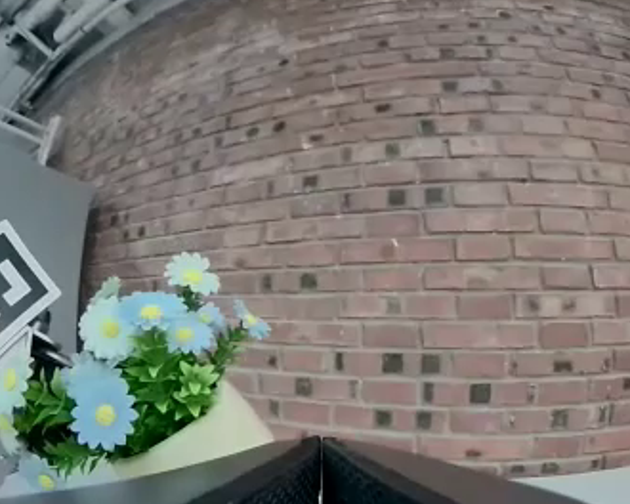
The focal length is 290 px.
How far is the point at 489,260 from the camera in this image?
0.530 meters

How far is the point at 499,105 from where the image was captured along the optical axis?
593 mm

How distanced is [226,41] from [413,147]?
79.6 centimetres

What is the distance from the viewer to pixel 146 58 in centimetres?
109.0

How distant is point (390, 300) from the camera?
57.2cm

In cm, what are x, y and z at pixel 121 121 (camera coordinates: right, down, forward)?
(-76.4, -54.4, 102.3)

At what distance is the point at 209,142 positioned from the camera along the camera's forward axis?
823mm

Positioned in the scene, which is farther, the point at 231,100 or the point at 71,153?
the point at 71,153

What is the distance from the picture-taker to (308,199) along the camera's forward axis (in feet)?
2.232

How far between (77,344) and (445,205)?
1126mm

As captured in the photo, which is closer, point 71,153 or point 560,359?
point 560,359

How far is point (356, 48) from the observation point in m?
0.747

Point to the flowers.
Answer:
(125,375)

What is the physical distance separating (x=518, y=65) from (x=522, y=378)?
0.751 metres

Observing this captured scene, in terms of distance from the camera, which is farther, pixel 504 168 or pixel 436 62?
pixel 436 62

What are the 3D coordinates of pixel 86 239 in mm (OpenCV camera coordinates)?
(-847, -74, 938)

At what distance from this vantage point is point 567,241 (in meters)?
0.486

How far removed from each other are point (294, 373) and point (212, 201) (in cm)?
49.5
